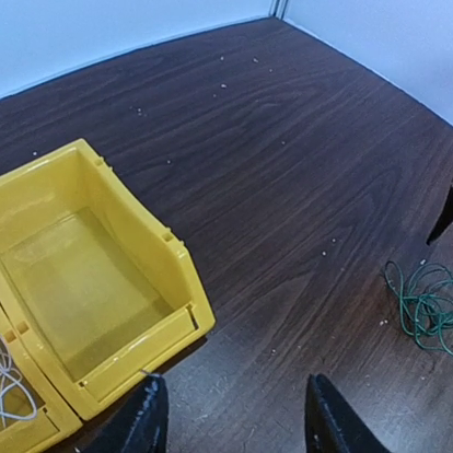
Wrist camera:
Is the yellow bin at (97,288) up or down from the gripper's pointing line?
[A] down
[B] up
A
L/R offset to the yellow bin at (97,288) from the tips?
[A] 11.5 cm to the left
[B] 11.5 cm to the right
A
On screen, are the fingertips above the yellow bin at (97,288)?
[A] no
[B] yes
A
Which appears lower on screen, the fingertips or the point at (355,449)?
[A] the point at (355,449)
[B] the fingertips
A
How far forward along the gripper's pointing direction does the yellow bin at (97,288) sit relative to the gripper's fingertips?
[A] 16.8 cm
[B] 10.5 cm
A
